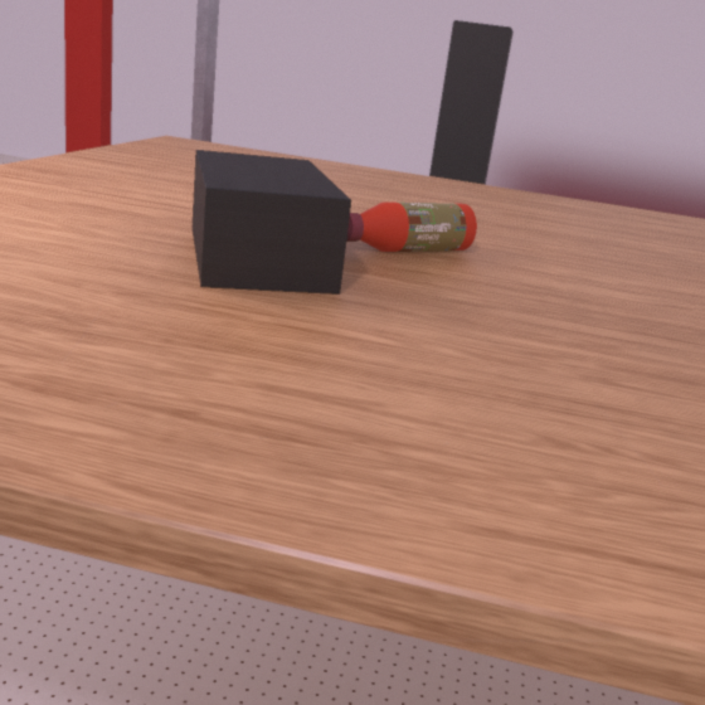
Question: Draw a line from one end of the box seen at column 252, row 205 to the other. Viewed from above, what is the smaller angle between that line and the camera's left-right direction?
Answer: 77°

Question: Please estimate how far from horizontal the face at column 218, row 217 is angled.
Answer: 90°

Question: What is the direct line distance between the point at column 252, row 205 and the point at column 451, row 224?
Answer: 28.9 cm

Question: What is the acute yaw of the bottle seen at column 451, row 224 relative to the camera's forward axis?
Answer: 58°

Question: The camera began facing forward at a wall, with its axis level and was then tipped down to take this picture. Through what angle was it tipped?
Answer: 21°

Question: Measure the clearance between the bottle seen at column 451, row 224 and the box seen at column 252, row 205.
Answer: 3.1 cm

